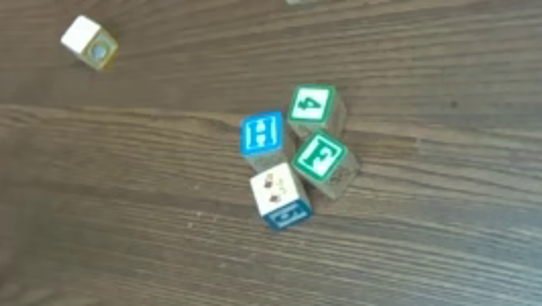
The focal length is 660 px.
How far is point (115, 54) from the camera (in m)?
0.585
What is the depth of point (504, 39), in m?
0.455
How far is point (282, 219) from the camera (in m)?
0.458
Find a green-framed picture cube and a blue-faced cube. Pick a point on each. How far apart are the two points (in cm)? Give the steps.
Green-framed picture cube: at (316, 115), depth ≈ 45.4 cm
Blue-faced cube: at (276, 184), depth ≈ 44.8 cm
Gap across the image ≈ 5.6 cm
Depth gap = 45.4 − 44.8 = 0.6 cm
Distance = √(gap across the image² + depth gap²) = √(5.6² + 0.6²) = 5.6 cm
